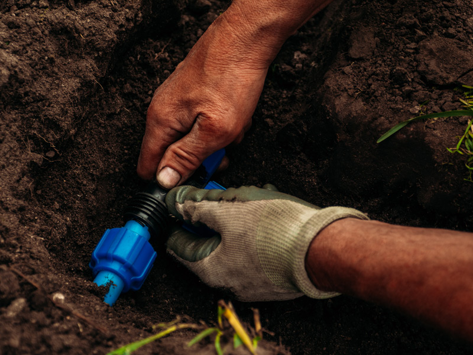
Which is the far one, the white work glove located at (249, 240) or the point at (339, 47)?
point at (339, 47)
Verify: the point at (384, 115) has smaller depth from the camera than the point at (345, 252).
no
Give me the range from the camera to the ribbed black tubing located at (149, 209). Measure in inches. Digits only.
14.4
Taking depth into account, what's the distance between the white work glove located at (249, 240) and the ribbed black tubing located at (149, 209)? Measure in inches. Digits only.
3.6
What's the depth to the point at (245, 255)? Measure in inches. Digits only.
12.9
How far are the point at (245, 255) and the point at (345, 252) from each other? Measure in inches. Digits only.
3.1
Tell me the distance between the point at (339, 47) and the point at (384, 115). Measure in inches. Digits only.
3.4
